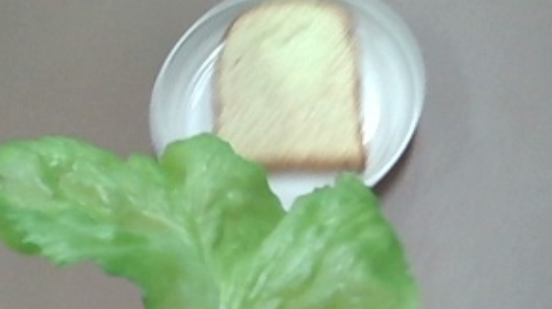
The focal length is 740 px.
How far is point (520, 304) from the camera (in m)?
0.476
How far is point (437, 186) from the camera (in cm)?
51.7
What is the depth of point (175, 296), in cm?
17.9
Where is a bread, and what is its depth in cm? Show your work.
Position in the image: (285, 86)
Opposite edges: (213, 83), (359, 83)
Size in pixels = 359 − 213 = 146 px
Real size ≈ 10.9 cm
Distance from the camera = focal length × real size / size in pixels = 740 × 10.9 / 146 = 55.2 cm
